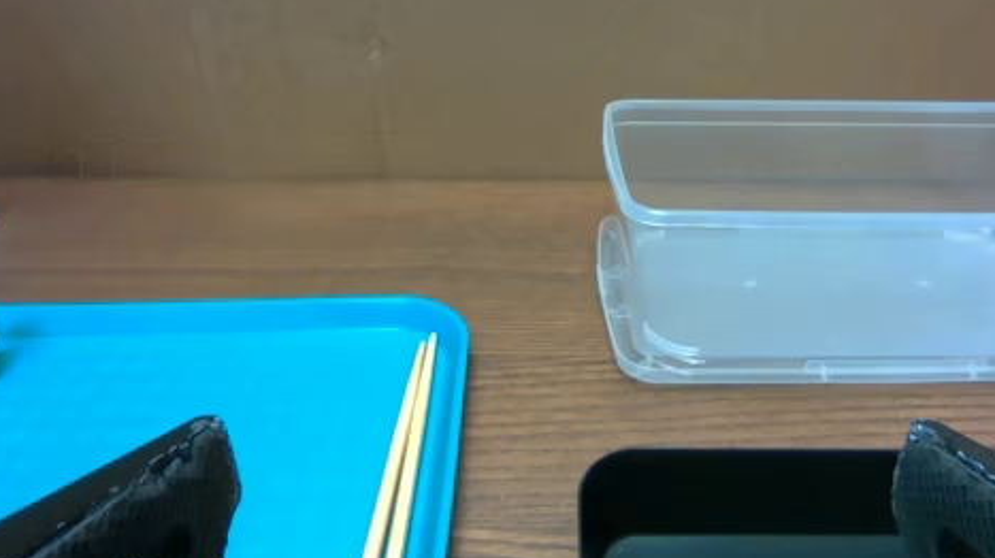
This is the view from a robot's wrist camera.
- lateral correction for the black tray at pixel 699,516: right
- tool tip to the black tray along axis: 0.14 m
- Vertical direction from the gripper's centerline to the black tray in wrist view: down
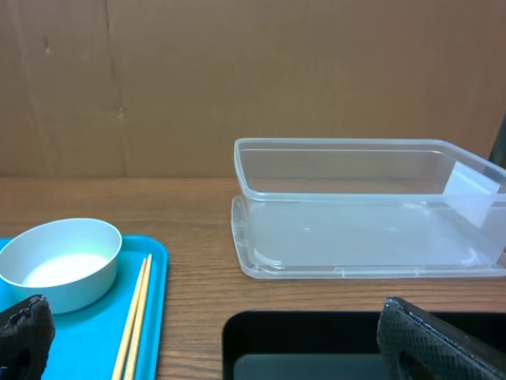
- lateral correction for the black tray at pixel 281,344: right
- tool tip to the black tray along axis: 0.14 m
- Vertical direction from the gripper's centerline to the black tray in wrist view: down
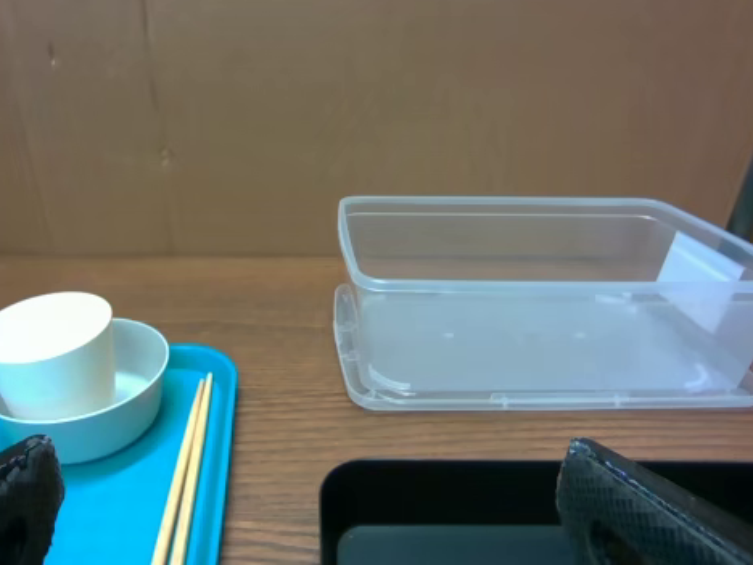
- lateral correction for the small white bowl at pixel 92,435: left
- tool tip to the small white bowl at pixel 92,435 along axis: 0.18 m
